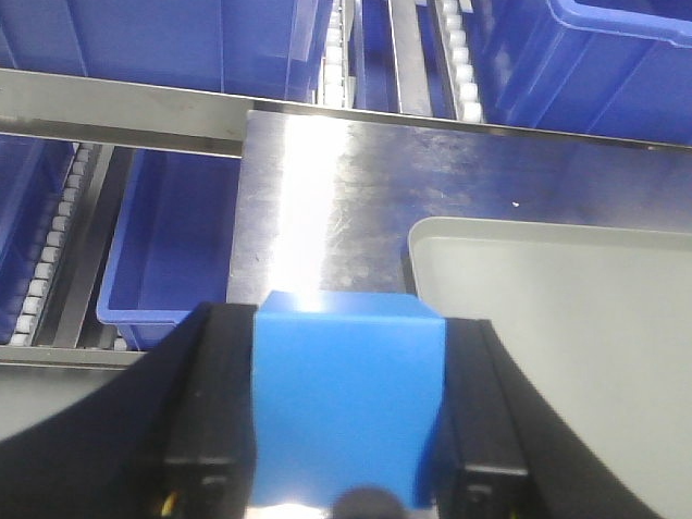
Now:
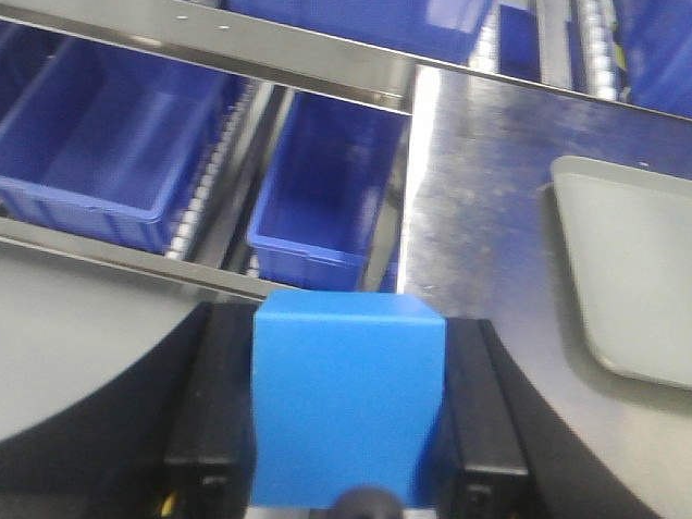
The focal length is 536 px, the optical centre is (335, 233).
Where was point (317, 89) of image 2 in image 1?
[144, 144]
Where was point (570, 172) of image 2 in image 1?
[432, 235]
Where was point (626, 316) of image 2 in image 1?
hidden
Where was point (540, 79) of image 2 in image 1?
[395, 108]
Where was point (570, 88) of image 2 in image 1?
[430, 114]
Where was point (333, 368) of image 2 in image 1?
moved
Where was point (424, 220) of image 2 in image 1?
hidden
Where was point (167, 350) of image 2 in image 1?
on the gripper
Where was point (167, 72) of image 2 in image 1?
out of view
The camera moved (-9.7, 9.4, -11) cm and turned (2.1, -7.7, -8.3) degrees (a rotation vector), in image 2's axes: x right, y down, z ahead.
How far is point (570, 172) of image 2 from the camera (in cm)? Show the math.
Same point in image 1: (432, 235)
Lens distortion: small
With the camera's turn undone = (432, 235) rotated by (-2.1, 7.7, 8.3) degrees = (506, 275)
Disparity in y = 275 - 172 = 103 px
Pixels from centre = 275 - 233 = 42 px
Depth = (focal length * move down - pixels from centre * move ahead) / disparity = (536 * 9.4 - 42 * (-11)) / 103 = (5038.4 - (-462)) / 103 = 5500.4 / 103 = 53.4 cm
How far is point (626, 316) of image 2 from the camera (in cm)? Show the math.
Same point in image 1: hidden, so can't triangulate
Estimated depth: about 42.0 cm
